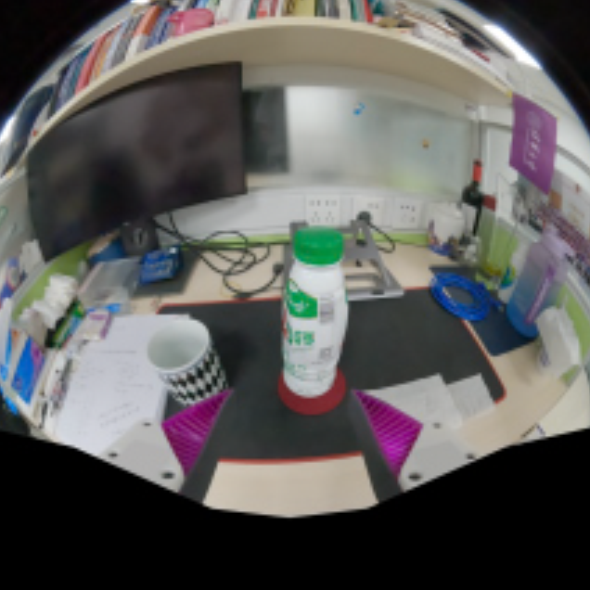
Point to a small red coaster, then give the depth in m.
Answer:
(315,399), 0.281 m

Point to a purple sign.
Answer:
[535,140]

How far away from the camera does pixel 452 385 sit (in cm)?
27.6

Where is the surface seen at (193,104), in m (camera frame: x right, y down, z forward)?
(-0.197, -0.375, 0.329)

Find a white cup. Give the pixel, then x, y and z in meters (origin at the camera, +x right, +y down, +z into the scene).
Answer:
[182, 357], at (-0.144, 0.080, 0.281)

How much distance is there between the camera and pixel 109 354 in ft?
1.038

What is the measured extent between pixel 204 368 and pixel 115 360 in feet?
0.713

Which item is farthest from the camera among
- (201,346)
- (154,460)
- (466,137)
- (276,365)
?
(466,137)

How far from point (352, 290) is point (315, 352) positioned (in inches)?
9.61

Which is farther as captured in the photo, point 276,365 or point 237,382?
point 276,365

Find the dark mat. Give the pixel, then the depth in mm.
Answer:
(410,349), 340 mm

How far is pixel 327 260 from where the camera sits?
0.607ft

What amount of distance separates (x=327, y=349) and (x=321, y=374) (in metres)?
0.042

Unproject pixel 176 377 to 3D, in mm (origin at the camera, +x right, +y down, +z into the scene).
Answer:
(-120, 83, 216)

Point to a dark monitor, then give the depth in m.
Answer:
(140, 154), 0.348 m

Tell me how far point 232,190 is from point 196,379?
402mm

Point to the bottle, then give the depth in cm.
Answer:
(313,315), 20.1 cm

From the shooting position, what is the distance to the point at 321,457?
0.223 m

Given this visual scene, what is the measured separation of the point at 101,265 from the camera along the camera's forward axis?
46.4 centimetres

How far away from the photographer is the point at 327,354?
0.231m

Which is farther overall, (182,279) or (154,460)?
(182,279)

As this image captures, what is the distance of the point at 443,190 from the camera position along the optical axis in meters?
0.561

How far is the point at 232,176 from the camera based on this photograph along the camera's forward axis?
458 millimetres
